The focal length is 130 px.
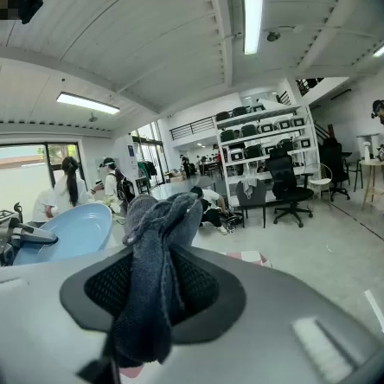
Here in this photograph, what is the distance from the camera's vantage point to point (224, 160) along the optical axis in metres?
2.52

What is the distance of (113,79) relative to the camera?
1.46 metres

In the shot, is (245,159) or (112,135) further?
(112,135)

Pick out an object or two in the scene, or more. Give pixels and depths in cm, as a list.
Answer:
- cloth (157, 248): 9.2 cm

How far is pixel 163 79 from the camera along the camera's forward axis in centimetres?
193.3

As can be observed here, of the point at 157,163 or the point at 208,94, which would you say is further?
the point at 157,163

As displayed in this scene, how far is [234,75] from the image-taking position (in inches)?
87.15

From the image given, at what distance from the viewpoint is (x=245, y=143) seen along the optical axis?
258.6 cm

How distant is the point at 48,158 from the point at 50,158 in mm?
76

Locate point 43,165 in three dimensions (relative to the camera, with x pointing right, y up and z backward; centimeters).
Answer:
(-329.3, 55.3, -171.6)

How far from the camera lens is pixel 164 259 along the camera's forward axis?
0.09m

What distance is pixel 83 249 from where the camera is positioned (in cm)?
18.2

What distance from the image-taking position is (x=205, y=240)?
196.2 centimetres

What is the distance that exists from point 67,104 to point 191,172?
4.53 meters

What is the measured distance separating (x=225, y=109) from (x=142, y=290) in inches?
219.74

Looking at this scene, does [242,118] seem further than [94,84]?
Yes

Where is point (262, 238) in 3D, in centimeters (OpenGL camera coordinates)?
(95.3, -61.0, -171.0)

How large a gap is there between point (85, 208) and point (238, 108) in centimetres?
297.2
